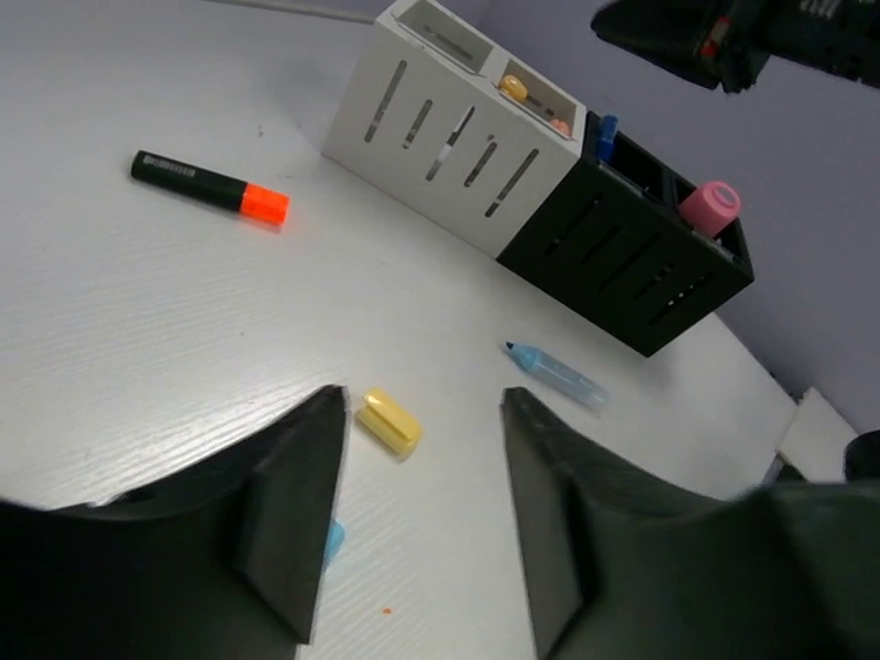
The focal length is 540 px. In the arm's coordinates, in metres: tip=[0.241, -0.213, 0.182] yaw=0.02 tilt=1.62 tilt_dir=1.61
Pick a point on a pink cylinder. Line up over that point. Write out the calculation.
Pink cylinder: at (712, 205)
Where the gripper would land: (270, 580)
Gap right in the picture ~ 0.287 m
Gap up in the picture ~ 0.313 m
Picture right, in the arm's axes = (cos(yaw), sin(yaw)) = (cos(0.02), sin(0.02)) = (1.000, 0.020)
Picture up, in the arm's axes = (-sin(yaw), cos(yaw)) = (-0.020, 1.000)
Move = gap right * picture right + gap up * picture up = 0.287 * (1.000, 0.020) + 0.313 * (-0.020, 1.000) = (0.281, 0.319) m
Target = tip + move = (0.241, -0.213) + (0.281, 0.319) = (0.522, 0.106) m
Distance to move = sqrt(0.281**2 + 0.319**2) = 0.425 m
Lined up to begin with (within 0.02 m)? 0.425 >= 0.02, so no
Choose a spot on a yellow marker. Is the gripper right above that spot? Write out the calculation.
Yellow marker: at (395, 426)
Where the gripper would land: (270, 580)
Gap right in the picture ~ 0.053 m
Gap up in the picture ~ 0.094 m
Picture right, in the arm's axes = (cos(yaw), sin(yaw)) = (cos(0.02), sin(0.02)) = (1.000, 0.020)
Picture up, in the arm's axes = (-sin(yaw), cos(yaw)) = (-0.020, 1.000)
Move = gap right * picture right + gap up * picture up = 0.053 * (1.000, 0.020) + 0.094 * (-0.020, 1.000) = (0.051, 0.095) m
Target = tip + move = (0.241, -0.213) + (0.051, 0.095) = (0.292, -0.118) m
Distance to move = sqrt(0.051**2 + 0.095**2) = 0.108 m
Lined up (within 0.02 m)? 0.108 >= 0.02, so no
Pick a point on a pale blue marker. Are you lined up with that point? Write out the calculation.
Pale blue marker: at (532, 360)
Where the gripper would land: (270, 580)
Gap right in the picture ~ 0.171 m
Gap up in the picture ~ 0.193 m
Picture right, in the arm's axes = (cos(yaw), sin(yaw)) = (cos(0.02), sin(0.02)) = (1.000, 0.020)
Picture up, in the arm's axes = (-sin(yaw), cos(yaw)) = (-0.020, 1.000)
Move = gap right * picture right + gap up * picture up = 0.171 * (1.000, 0.020) + 0.193 * (-0.020, 1.000) = (0.167, 0.196) m
Target = tip + move = (0.241, -0.213) + (0.167, 0.196) = (0.408, -0.017) m
Distance to move = sqrt(0.167**2 + 0.196**2) = 0.257 m
Lined up (within 0.02 m)? 0.257 >= 0.02, so no
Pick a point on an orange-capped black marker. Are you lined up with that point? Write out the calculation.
Orange-capped black marker: at (230, 193)
Where the gripper would land: (270, 580)
Gap right in the picture ~ -0.086 m
Gap up in the picture ~ 0.243 m
Picture right, in the arm's axes = (cos(yaw), sin(yaw)) = (cos(0.02), sin(0.02)) = (1.000, 0.020)
Picture up, in the arm's axes = (-sin(yaw), cos(yaw)) = (-0.020, 1.000)
Move = gap right * picture right + gap up * picture up = -0.086 * (1.000, 0.020) + 0.243 * (-0.020, 1.000) = (-0.091, 0.241) m
Target = tip + move = (0.241, -0.213) + (-0.091, 0.241) = (0.150, 0.028) m
Distance to move = sqrt((-0.091)**2 + 0.241**2) = 0.258 m
Lined up (within 0.02 m)? 0.258 >= 0.02, so no
